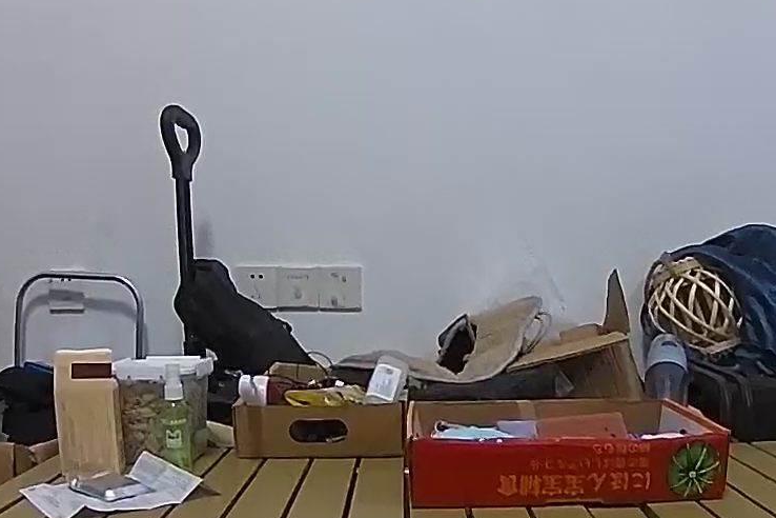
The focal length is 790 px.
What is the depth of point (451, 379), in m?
1.132
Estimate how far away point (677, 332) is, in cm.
145.8
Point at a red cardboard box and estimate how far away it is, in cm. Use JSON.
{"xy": [590, 469], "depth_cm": 75.8}
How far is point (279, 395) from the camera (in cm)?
100.7
